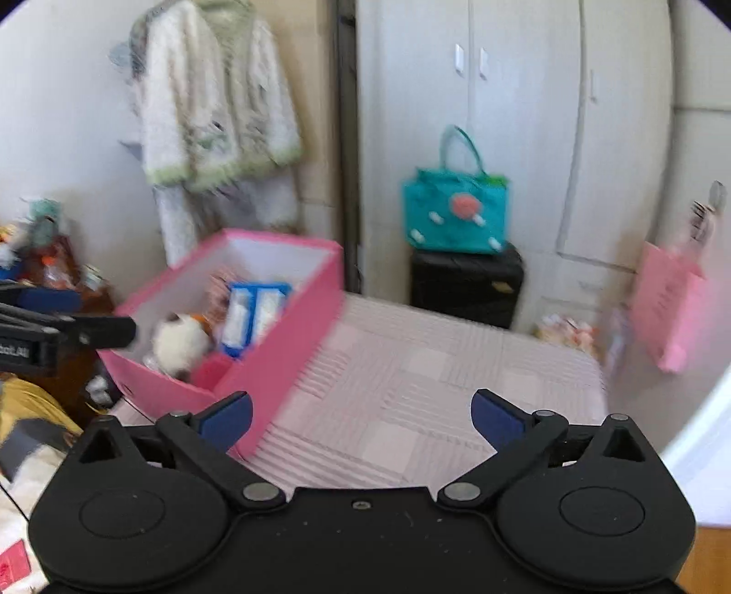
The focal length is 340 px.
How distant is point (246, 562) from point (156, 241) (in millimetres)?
1714

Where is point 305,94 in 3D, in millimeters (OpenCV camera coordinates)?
(-199, -819, 1048)

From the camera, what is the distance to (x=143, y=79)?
850 mm

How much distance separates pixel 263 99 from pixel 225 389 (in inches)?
42.45

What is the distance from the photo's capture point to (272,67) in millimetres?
888

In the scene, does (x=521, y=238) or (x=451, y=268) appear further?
(x=521, y=238)

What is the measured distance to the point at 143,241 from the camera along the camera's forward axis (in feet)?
4.381

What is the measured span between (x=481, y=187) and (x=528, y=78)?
1.335 feet

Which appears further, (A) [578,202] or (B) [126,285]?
(B) [126,285]

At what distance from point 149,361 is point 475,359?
1.428 ft

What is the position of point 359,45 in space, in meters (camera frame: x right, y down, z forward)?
(-0.001, -0.851, 0.815)

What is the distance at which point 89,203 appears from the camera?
102.2 cm

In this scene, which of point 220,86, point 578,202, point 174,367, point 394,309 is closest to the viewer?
point 174,367

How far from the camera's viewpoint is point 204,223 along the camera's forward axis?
1466 mm

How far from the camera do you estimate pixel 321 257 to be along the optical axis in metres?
0.472

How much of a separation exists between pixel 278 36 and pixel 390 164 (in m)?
0.691

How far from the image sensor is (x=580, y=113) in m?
0.727

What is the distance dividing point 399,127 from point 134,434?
1.094m

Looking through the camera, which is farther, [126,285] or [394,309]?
[126,285]

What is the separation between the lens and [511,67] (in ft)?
2.379

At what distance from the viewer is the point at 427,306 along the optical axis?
40.40 inches

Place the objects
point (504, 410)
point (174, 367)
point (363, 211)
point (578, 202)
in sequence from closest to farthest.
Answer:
point (504, 410) < point (174, 367) < point (578, 202) < point (363, 211)

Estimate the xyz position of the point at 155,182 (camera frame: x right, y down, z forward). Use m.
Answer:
(-0.562, -0.371, 0.761)
